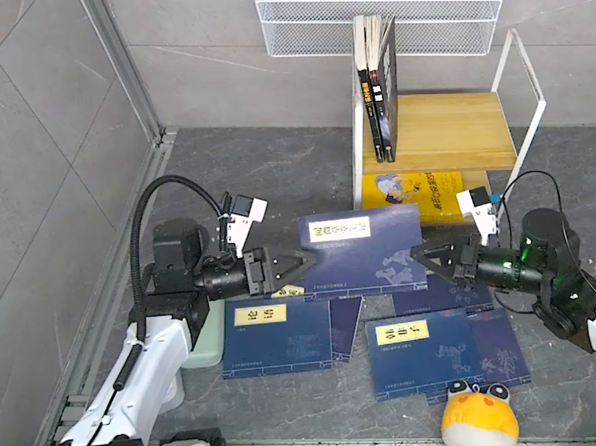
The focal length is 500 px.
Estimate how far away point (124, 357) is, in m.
0.529
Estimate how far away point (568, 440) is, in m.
0.806
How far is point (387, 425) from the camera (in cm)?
80.8
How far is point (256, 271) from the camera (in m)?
0.685
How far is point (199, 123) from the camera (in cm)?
126.4
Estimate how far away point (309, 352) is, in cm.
86.3
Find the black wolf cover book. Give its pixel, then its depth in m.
(391, 128), 0.834 m
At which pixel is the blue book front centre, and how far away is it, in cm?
(417, 360), 86.6 cm
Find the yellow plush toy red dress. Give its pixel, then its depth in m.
(480, 423), 0.730 m
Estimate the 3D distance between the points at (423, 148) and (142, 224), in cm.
50.1
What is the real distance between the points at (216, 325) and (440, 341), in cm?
39.4
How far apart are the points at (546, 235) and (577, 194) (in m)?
0.555
